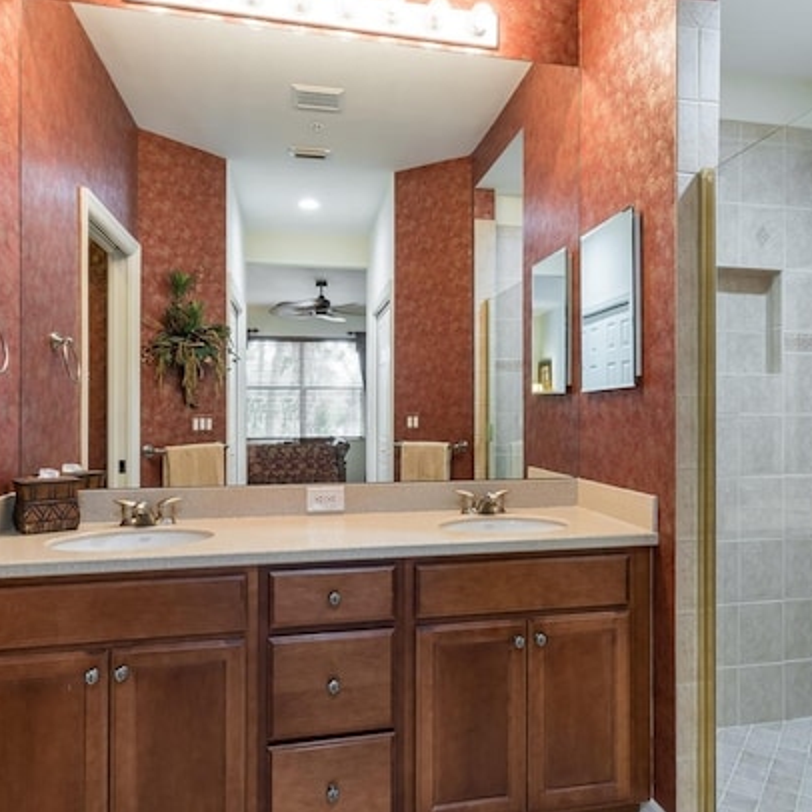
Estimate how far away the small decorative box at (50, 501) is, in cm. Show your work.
Edge pixels: (12, 508), (80, 508)
True span ≈ 19.7 cm
Apparent span = 80 - 12 = 68 px
Focal length ≈ 690 px
Depth = focal length * true span / apparent span = 690 * 19.7 / 68 = 199.9 cm
